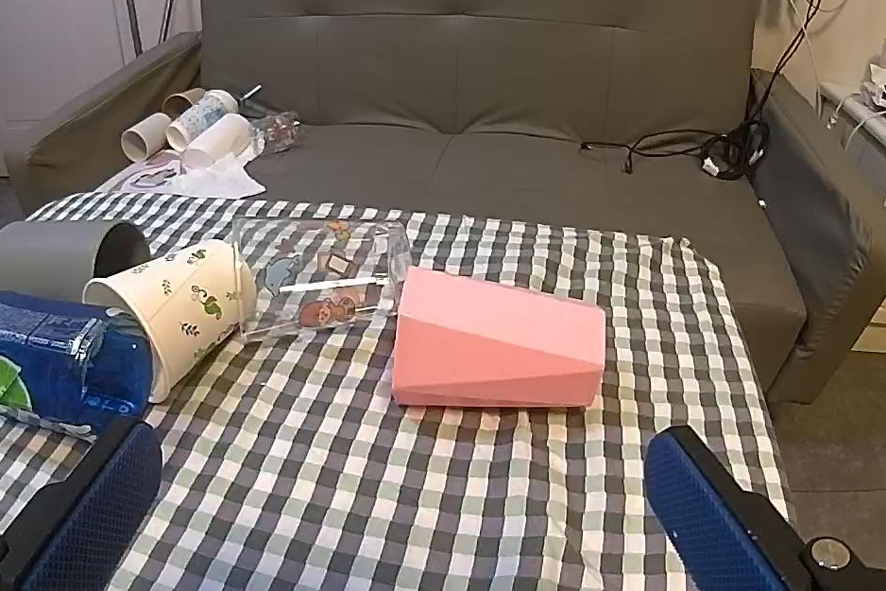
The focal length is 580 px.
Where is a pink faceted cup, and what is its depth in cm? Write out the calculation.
Pixel: (495, 344)
Opposite edges: (395, 334), (606, 359)
Apparent size = √((606 - 395)² + (359 - 334)²) = 212 px
True size ≈ 9.6 cm
Depth = focal length × true size / apparent size = 580 × 9.6 / 212 = 26.3 cm
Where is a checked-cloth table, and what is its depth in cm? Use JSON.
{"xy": [406, 566], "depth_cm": 21.2}
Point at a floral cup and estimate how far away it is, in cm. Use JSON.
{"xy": [180, 303], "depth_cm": 27.6}
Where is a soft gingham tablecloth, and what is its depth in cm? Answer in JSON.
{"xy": [406, 518], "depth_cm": 23.2}
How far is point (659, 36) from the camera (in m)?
0.96
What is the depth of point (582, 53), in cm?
100.8
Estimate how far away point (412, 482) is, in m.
0.25
